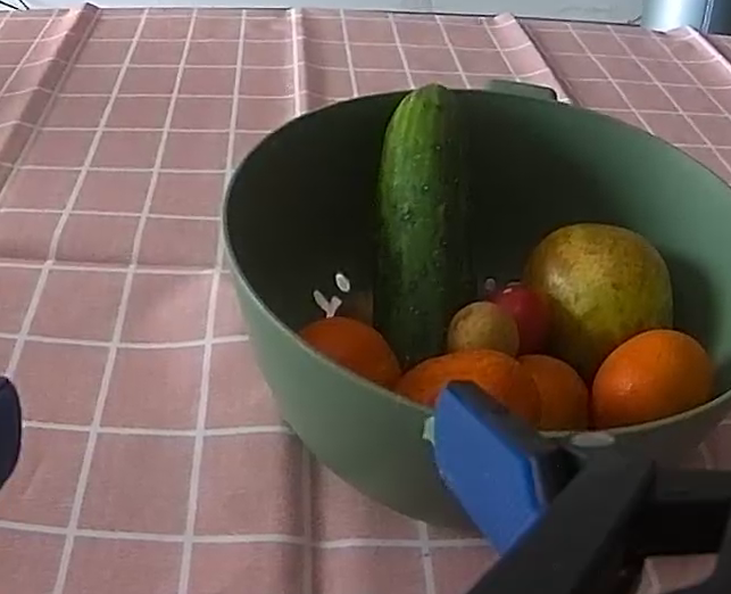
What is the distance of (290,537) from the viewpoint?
270 mm

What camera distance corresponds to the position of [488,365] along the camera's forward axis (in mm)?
244

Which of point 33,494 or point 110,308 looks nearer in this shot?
point 33,494

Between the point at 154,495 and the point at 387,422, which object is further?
the point at 154,495

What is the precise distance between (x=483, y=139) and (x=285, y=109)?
0.609 feet

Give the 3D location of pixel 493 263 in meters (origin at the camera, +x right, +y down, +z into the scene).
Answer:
(0.058, -0.014, 0.382)

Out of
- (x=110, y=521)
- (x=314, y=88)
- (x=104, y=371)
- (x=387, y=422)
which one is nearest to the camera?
(x=387, y=422)

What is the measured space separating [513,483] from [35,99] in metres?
0.472

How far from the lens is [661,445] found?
0.664 feet

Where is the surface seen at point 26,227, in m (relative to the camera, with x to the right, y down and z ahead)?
(-0.162, -0.032, 0.386)

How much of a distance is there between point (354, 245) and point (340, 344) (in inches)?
4.18

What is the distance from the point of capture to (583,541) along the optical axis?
0.077 meters

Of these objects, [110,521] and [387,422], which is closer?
[387,422]

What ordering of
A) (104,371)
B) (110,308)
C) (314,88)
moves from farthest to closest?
(314,88) > (110,308) > (104,371)

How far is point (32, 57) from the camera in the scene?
551mm

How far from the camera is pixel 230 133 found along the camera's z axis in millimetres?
481

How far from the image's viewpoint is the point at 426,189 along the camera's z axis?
312mm

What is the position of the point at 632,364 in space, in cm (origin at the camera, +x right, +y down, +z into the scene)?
(8.7, 2.3, 26.8)

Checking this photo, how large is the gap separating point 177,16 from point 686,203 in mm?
446

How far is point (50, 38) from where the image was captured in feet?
1.890

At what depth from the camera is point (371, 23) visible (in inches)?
24.99

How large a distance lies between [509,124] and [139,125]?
0.231 metres

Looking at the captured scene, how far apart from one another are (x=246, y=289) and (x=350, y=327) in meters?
0.044
